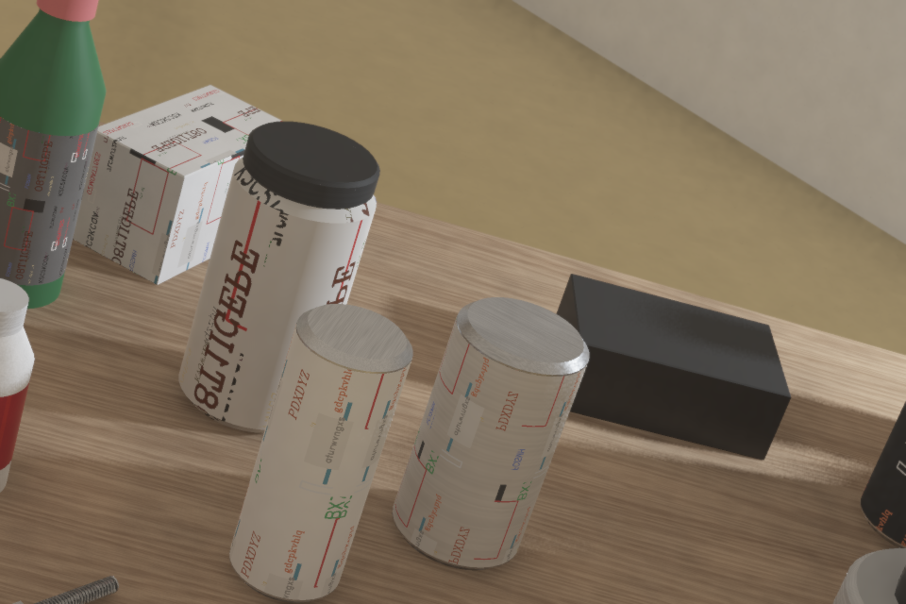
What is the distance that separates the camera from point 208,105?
1208 mm

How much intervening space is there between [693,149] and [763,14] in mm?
297

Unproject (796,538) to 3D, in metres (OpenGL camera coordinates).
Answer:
(0.188, -0.130, -1.108)

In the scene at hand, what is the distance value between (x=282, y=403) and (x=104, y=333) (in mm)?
228

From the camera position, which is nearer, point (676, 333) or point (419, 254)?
point (676, 333)

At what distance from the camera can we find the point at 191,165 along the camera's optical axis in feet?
3.705

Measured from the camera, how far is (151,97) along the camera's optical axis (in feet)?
10.938

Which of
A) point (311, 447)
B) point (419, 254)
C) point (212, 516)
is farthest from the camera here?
point (419, 254)

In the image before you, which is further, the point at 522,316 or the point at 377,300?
the point at 377,300

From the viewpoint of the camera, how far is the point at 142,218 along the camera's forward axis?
3.728 ft

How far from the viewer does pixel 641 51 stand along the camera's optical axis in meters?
4.090

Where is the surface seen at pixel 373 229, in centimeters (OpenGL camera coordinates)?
(-5.1, 4.6, -129.0)

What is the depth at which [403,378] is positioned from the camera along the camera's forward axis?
0.885 m

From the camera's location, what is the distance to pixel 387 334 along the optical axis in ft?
2.921

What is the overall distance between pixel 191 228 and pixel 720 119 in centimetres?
292.8

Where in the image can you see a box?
[164, 181]

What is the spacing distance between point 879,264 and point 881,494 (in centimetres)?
254.6

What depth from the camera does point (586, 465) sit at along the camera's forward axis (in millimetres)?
1111
